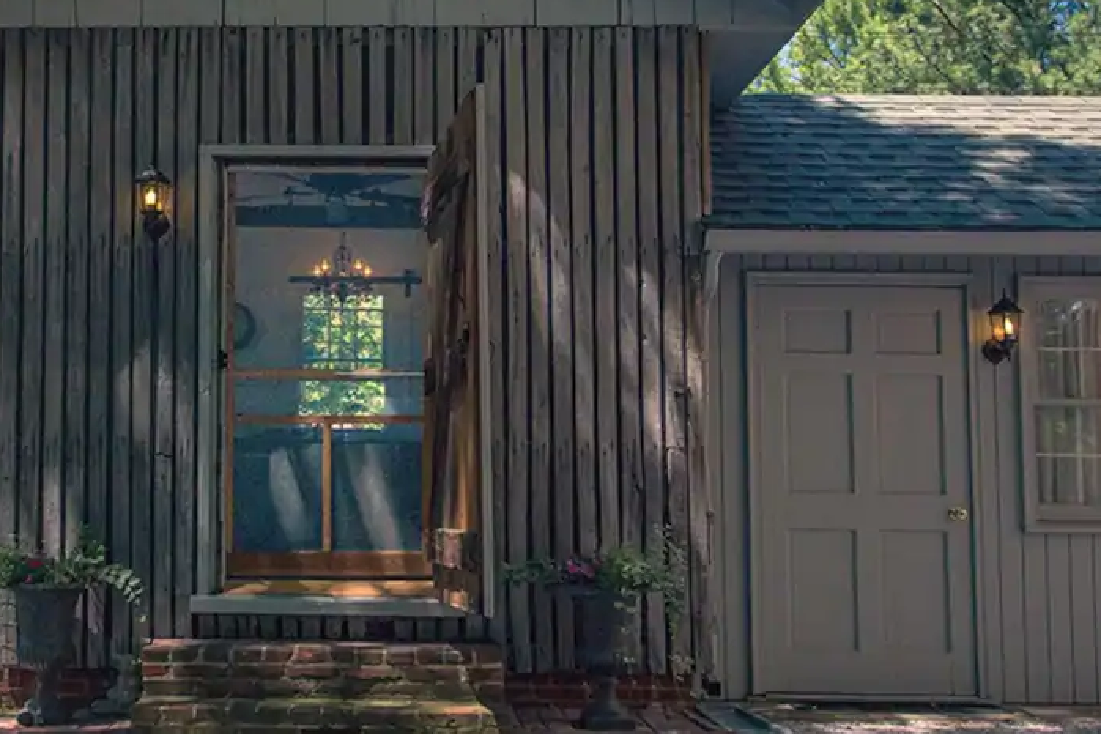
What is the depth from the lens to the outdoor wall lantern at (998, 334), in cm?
930.5
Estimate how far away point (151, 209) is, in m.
8.54
